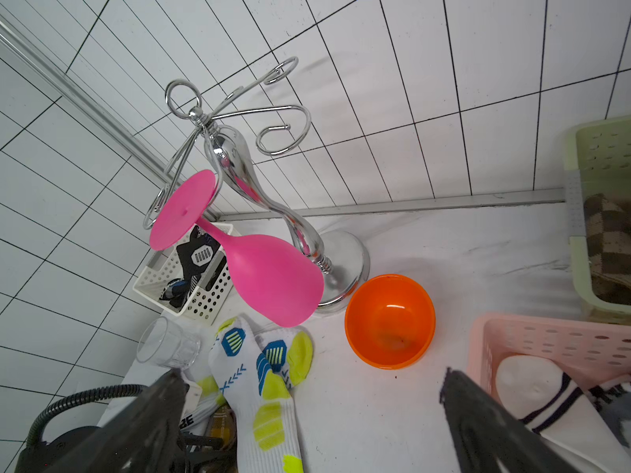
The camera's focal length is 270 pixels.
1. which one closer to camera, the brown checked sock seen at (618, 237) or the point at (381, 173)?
The brown checked sock seen at (618, 237)
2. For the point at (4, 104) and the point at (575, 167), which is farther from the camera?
The point at (4, 104)
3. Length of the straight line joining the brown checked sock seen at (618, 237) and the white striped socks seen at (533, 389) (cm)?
16.8 centimeters
